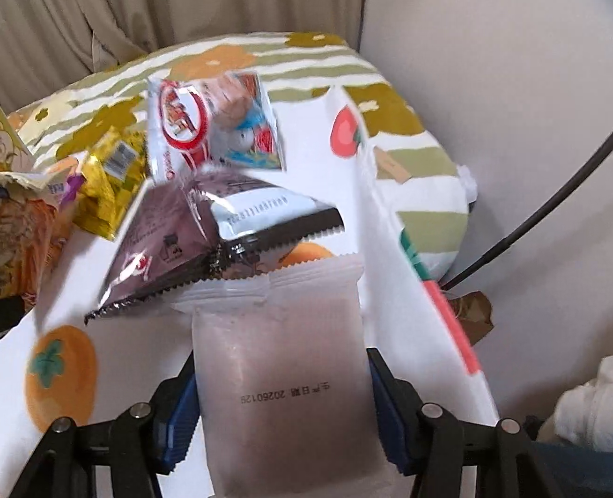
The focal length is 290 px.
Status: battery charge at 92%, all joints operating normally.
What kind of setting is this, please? A bed with a striped, patterned cover
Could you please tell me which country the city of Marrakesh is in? Morocco
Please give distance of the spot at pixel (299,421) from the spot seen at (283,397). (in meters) Roughly 0.010 m.
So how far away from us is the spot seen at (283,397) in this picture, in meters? Roughly 0.082 m.
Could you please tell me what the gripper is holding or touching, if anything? A pale, sealed plastic packet
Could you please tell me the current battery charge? The battery charge is at 92%.
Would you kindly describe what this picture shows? A black gripper is at a pale sealed packet, with several other colourful wrapped packets lying on a white surface with fruit pictures, and a striped bed behind.
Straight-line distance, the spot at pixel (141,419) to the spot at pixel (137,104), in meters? Roughly 0.849 m.
